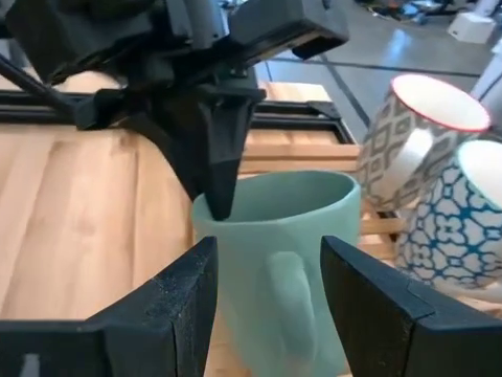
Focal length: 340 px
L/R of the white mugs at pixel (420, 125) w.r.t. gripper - Right
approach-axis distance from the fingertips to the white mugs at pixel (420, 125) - 16.2cm
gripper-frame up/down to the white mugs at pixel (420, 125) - 1.2cm up
